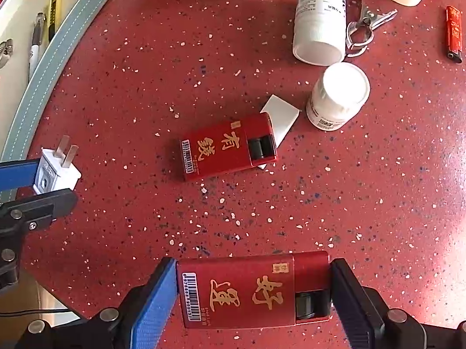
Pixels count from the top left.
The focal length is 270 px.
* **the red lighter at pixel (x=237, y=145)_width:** 3 centimeters
